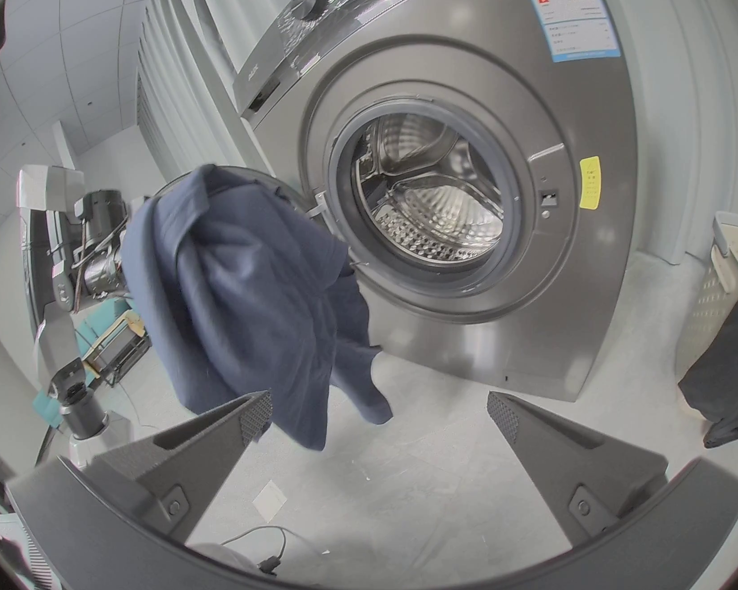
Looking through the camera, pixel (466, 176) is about 496 mm away.
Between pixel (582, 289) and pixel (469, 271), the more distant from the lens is pixel (469, 271).
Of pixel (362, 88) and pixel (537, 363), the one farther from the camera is pixel (537, 363).
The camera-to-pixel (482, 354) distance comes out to 445 mm.
